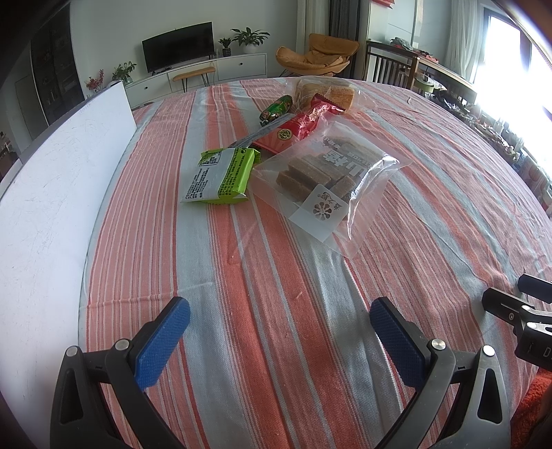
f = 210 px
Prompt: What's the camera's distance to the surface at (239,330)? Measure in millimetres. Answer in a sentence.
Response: The surface at (239,330) appears at a camera distance of 107 mm.

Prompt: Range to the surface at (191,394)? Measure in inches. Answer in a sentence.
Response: The z-distance from the camera to the surface at (191,394) is 3.3 in.

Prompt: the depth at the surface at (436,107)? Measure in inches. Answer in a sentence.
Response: The estimated depth of the surface at (436,107) from the camera is 16.5 in.

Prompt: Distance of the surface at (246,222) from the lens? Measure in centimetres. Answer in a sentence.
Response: In camera coordinates, the surface at (246,222) has a depth of 15.1 cm.

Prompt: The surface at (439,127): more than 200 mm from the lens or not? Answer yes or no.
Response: yes

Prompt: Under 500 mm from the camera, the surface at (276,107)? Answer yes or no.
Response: yes

